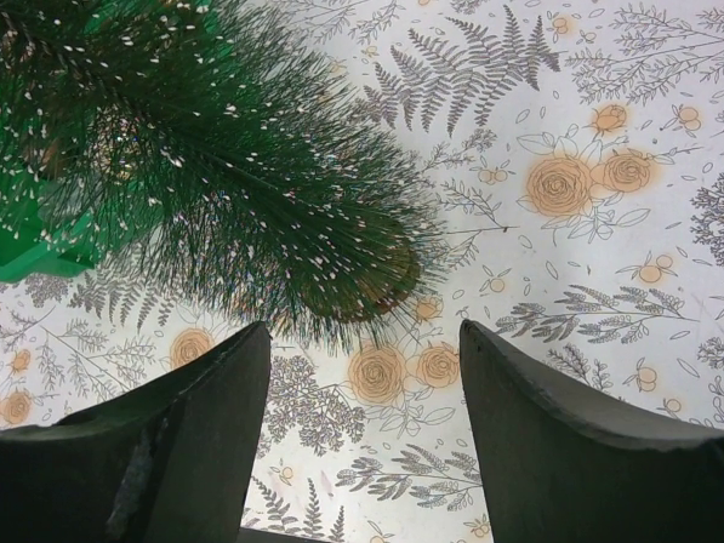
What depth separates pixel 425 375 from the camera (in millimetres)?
307

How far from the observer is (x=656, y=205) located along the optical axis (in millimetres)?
289

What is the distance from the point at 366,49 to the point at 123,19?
26.7 centimetres

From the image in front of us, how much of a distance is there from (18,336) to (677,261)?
0.516 metres

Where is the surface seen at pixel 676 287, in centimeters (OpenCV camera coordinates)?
(18.5, 1.0, 27.5)

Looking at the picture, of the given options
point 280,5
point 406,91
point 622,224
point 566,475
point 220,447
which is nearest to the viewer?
point 566,475

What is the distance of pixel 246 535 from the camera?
0.320 metres

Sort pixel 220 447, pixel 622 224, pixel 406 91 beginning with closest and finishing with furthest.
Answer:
1. pixel 220 447
2. pixel 622 224
3. pixel 406 91

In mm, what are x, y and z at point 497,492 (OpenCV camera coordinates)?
(31, 51, 108)

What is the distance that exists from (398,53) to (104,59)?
0.270 m

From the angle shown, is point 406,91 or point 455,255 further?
point 406,91

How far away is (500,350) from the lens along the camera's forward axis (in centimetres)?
11.2

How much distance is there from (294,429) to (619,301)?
22.5cm

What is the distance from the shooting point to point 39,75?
0.138m

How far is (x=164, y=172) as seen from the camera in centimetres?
16.2

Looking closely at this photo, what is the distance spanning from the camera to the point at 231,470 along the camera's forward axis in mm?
108

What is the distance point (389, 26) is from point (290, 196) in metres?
0.268

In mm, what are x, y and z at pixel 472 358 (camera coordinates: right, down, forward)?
(31, 25, 134)

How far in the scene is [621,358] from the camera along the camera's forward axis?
10.84 inches

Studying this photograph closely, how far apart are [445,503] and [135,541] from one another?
0.832 feet

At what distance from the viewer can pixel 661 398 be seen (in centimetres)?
26.5

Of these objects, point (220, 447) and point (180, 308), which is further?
point (180, 308)

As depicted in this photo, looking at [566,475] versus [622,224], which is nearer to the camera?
[566,475]
